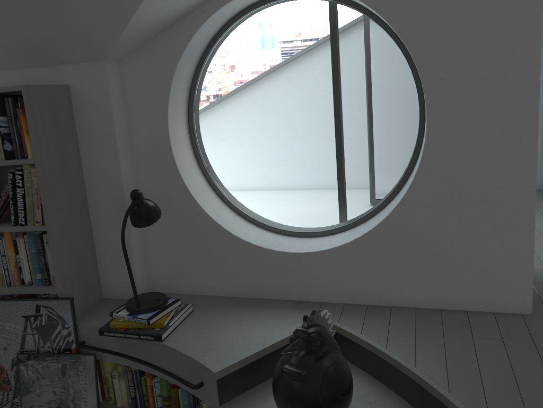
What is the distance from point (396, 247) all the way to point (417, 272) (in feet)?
0.57

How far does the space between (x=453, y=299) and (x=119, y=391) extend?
6.49ft

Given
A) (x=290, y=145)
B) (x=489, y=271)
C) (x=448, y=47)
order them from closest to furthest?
1. (x=448, y=47)
2. (x=489, y=271)
3. (x=290, y=145)

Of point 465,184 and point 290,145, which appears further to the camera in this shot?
point 290,145

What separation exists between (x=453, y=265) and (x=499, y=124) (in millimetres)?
761

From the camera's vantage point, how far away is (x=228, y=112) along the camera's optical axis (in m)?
23.1

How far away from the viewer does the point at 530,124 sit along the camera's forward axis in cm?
224

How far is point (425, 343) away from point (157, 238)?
1.70 meters

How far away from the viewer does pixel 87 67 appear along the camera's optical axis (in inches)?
108

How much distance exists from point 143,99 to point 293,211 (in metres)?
19.4

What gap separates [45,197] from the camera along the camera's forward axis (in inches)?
102

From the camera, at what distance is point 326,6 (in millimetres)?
33192

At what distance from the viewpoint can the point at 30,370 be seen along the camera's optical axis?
2722 mm

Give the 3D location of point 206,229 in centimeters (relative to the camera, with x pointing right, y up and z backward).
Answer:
(-40, -24, -288)

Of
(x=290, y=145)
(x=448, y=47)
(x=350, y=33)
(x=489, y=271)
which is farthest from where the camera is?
(x=350, y=33)

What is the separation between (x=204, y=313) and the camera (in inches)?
107

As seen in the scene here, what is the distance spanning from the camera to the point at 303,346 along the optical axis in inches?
68.4

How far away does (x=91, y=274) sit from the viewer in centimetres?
296

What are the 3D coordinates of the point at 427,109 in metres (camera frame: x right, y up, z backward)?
(0.78, 0.40, -2.36)

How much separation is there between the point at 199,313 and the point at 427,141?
1.59m

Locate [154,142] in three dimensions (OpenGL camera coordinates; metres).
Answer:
(-0.71, 0.29, -2.86)

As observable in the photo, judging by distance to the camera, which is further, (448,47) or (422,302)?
(422,302)
